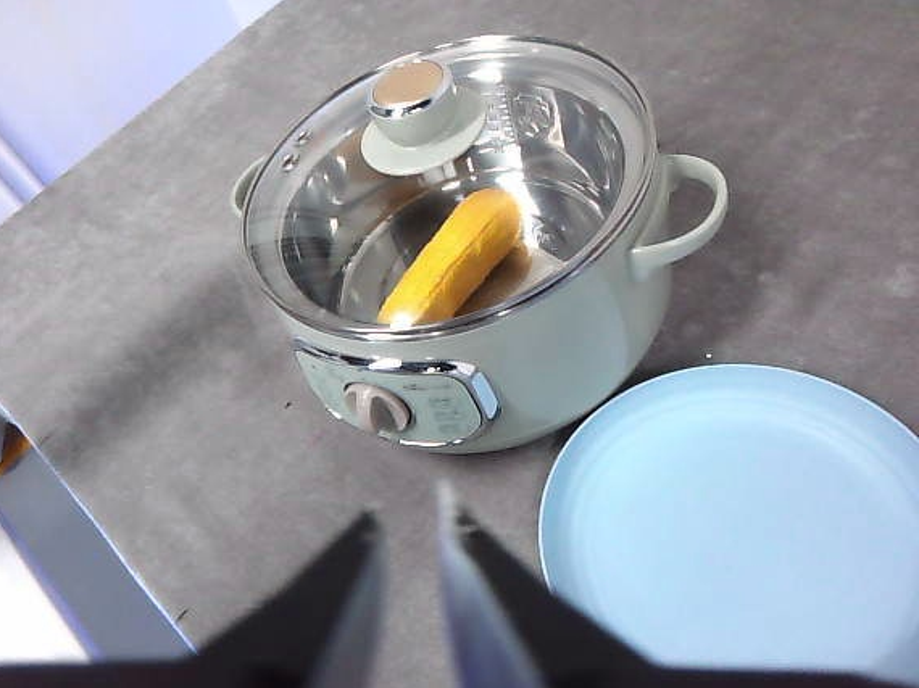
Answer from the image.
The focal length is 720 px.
(1) fingertips to the plate at (731, 506), forward component along the tool axis only, in m? Roughly is fine. Digits only.
Solution: 0.23
(2) In the gripper's own frame, what is the left/right and up/down move toward the lid at (537, 120), in m? Roughly is fine. Digits only. Positive means right and down.
Solution: 0.08, -0.06
(3) Distance from the jaw tips to the lid at (537, 120) along the approach axis, in m? Roughly is fine. Digits only.
Solution: 0.38
(4) Current distance from fingertips to the corn at (479, 231), in m? Roughly is fine. Digits only.
Solution: 0.34
(5) What lateral correction lines the TCP up with the plate at (731, 506), in m? Roughly is fine. Digits only. Count right as positive.
Solution: 0.17
